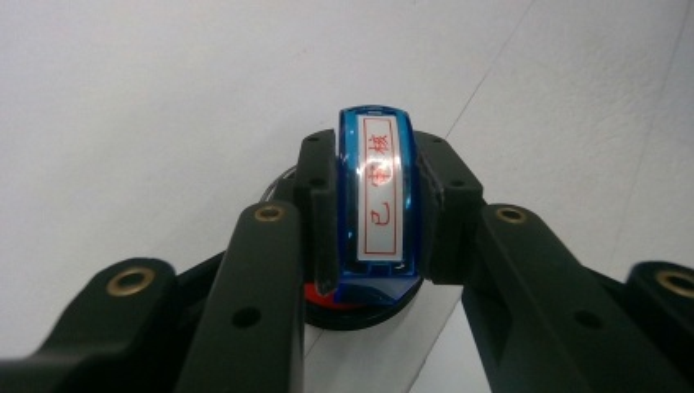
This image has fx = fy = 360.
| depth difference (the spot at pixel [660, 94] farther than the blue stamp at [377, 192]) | 0.116 metres |
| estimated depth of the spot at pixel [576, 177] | 0.175 metres |
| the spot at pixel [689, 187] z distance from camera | 0.181 metres |
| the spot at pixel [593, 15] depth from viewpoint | 0.230 metres |
